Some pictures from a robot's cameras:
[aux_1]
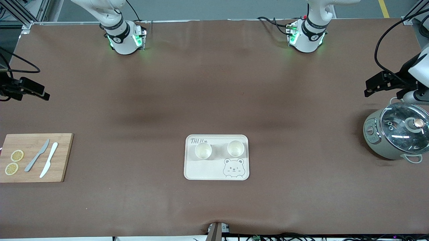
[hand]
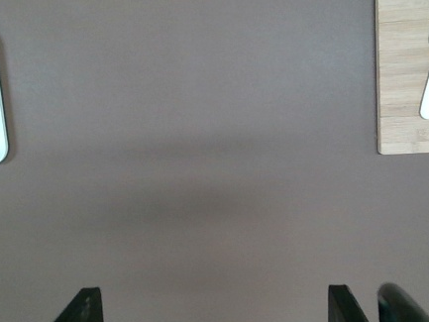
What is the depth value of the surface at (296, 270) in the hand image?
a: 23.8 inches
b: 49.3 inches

a

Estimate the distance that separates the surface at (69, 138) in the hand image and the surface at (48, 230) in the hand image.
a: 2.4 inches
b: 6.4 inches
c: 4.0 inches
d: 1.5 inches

b

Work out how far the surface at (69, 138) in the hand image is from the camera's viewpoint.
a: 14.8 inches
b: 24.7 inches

b

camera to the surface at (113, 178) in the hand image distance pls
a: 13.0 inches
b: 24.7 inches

b

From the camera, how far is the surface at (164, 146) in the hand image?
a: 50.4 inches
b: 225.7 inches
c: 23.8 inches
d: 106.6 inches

c

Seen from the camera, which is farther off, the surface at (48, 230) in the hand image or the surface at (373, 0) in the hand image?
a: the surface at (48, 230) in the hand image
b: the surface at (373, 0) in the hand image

a

